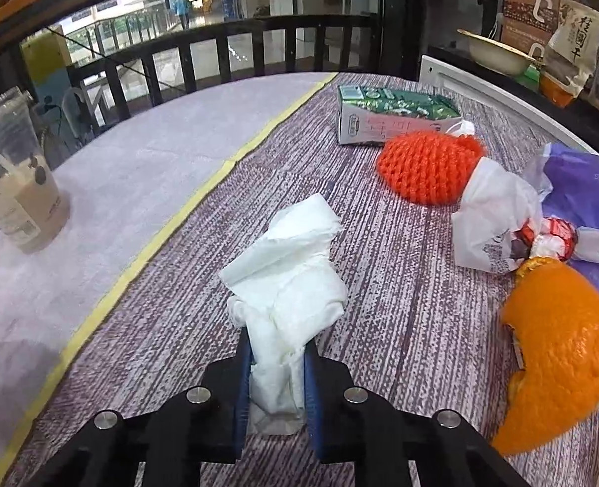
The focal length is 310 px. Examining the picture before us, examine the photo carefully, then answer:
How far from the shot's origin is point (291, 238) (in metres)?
0.127

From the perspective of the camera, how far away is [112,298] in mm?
162

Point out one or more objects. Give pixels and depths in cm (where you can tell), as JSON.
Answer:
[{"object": "white wrapper", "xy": [495, 229], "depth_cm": 16.0}, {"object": "orange foam net", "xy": [430, 164]}, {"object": "striped purple mat", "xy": [376, 363], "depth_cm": 13.7}, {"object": "green carton", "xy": [390, 115], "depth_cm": 24.4}, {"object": "crumpled white tissue", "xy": [291, 284], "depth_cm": 12.6}]

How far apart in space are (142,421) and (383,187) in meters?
0.220

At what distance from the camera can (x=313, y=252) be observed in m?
0.129

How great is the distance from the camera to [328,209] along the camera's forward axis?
5.39 inches

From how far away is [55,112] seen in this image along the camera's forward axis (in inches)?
26.28

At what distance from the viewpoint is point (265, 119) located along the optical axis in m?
0.327

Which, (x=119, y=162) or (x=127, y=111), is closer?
(x=119, y=162)

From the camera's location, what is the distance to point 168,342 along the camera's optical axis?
144mm

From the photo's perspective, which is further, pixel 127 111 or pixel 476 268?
pixel 127 111

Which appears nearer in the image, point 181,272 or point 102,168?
point 181,272

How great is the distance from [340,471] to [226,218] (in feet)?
0.561

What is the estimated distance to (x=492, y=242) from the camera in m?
0.162

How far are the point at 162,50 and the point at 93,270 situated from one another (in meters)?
1.060

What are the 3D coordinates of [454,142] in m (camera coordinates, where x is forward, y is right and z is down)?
(0.200, 0.116, -0.077)

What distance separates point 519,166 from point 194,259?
0.344 meters

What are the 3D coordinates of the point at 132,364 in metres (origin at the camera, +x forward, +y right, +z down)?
(0.134, -0.087, 0.062)
